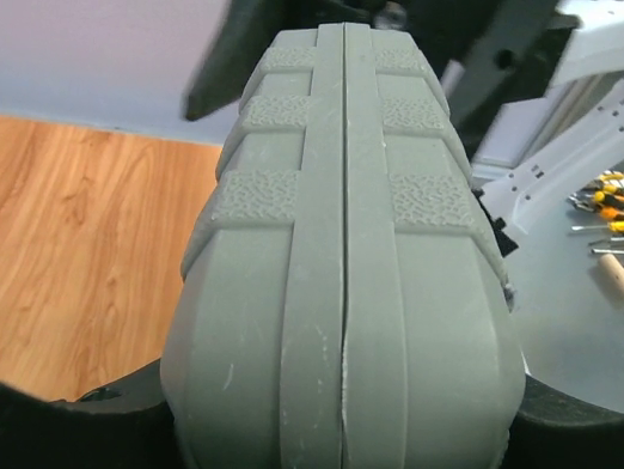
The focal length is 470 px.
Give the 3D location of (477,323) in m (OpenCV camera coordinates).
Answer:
(0.025, 0.013, 0.068)

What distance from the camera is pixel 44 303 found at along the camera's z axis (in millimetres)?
497

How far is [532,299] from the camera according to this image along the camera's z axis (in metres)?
0.66

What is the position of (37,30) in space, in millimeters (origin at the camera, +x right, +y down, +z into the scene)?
(-361, -269, 648)

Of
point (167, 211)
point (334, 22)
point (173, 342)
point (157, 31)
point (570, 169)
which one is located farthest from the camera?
point (157, 31)

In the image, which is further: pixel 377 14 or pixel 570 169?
pixel 570 169

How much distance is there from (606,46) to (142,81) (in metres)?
0.60

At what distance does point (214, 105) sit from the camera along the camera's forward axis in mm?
204

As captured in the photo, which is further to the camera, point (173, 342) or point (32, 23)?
point (32, 23)

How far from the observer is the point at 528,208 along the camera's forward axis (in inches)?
19.46

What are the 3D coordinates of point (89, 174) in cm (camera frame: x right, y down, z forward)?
(-28.9, -7.8, 63.0)

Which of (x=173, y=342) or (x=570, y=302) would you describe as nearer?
(x=173, y=342)

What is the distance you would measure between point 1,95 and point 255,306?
80.6 centimetres

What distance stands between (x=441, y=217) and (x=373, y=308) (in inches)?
0.95

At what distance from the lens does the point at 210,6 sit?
63.8 centimetres

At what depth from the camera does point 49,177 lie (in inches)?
24.06

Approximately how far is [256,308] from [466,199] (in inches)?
1.73

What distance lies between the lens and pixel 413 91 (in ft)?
0.37

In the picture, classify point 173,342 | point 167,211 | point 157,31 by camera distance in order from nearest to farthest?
point 173,342 → point 167,211 → point 157,31

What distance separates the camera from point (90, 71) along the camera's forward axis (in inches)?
27.27

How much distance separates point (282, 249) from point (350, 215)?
14 millimetres

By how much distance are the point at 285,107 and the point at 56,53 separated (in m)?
0.69

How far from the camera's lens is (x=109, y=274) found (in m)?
0.54
